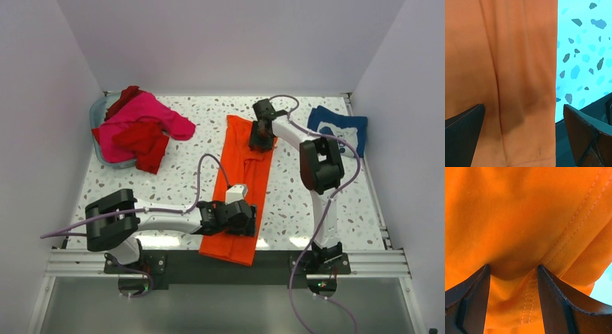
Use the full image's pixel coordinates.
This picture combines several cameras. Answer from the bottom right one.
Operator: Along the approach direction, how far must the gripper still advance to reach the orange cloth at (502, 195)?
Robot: Roughly 1.9 cm ahead of the tips.
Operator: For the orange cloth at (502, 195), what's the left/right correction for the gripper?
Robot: That's 0.7 cm to the left.
